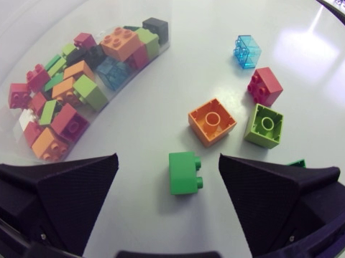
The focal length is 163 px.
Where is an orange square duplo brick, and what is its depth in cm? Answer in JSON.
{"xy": [212, 123], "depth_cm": 14.7}
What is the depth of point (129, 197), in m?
0.136
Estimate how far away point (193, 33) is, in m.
0.226
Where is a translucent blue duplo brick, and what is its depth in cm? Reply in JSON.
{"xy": [248, 52], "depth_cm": 16.3}
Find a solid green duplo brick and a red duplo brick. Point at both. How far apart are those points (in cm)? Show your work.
Solid green duplo brick: at (186, 172), depth ≈ 11.2 cm
Red duplo brick: at (265, 85), depth ≈ 13.8 cm
Gap across the image ≈ 11.0 cm
Depth gap = 13.8 - 11.2 = 2.6 cm
Straight-line distance = √(gap across the image² + depth gap²) = √(11.0² + 2.6²) = 11.3 cm
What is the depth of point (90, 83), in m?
0.139
